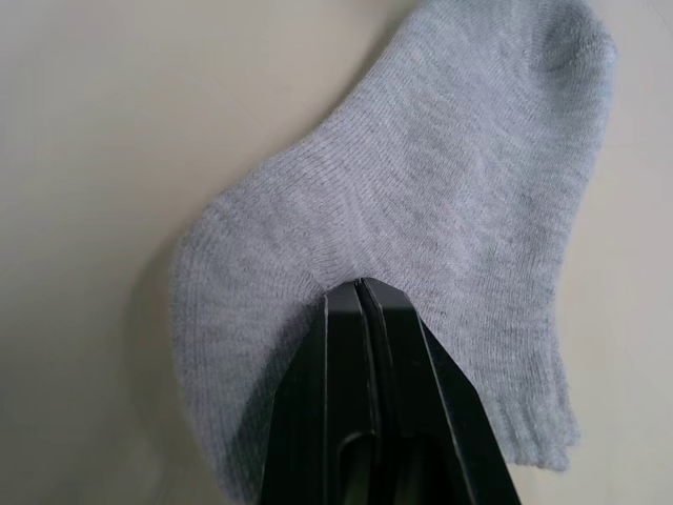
Query: Guess how far the point at (387, 126) is from the lens.
Options: 18.2cm | 5.9cm | 10.4cm | 32.0cm
Result: 10.4cm
Query: Do you think the point at (137, 264) or the point at (401, 260) is closer to the camera?
Options: the point at (401, 260) | the point at (137, 264)
Result: the point at (137, 264)
Query: Tell me how far into the scene the point at (257, 423) sits, measured from the camera.
Options: 7.1cm | 1.5cm | 3.3cm
Result: 7.1cm
Query: Kindly provide the distance between the point at (396, 147) and the point at (387, 126).
Result: 0.6cm
Query: Judge whether the point at (483, 58) lies more than 5cm away from the camera.
Options: Yes | No
Result: Yes
Query: Please tell me the depth of the point at (396, 147) as seen from the camera.
Options: 5.4cm | 10.5cm
Result: 10.5cm
Query: Could you estimate how far the point at (330, 159) is from the camera?
Options: 18.7cm | 4.6cm | 9.3cm
Result: 9.3cm
